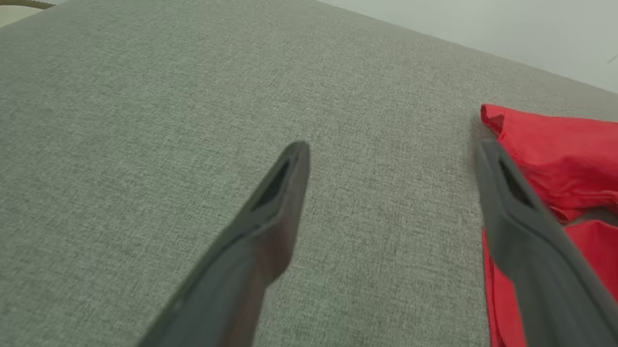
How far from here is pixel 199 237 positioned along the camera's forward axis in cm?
19.0

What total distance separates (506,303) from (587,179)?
8.4 centimetres

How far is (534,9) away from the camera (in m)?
0.491

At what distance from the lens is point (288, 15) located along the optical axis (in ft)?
1.211

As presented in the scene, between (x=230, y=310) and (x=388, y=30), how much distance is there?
1.175ft

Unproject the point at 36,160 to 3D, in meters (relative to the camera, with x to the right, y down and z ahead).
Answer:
(-0.124, -0.007, 0.212)

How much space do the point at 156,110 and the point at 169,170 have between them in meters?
0.047

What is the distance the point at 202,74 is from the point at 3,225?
12.9 cm

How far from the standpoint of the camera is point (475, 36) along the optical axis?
1.751ft

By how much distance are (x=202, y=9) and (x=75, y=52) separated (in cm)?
10.8

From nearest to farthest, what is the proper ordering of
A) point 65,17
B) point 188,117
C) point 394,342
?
point 394,342 → point 188,117 → point 65,17

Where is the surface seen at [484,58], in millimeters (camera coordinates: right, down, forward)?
(168, -110, 371)

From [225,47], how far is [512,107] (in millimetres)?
218

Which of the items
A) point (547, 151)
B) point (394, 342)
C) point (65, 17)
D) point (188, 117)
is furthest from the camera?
point (65, 17)

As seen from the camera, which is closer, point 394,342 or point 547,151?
point 394,342

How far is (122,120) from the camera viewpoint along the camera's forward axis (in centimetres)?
23.5

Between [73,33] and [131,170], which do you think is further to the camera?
[73,33]

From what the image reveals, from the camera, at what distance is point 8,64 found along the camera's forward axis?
0.268 metres

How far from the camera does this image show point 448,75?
32.0cm

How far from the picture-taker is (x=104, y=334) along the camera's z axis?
0.164 metres

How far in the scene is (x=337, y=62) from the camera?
305 mm

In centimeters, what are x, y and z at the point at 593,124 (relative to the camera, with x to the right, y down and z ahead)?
(17.8, -2.9, 23.4)

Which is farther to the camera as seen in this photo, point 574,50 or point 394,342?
point 574,50
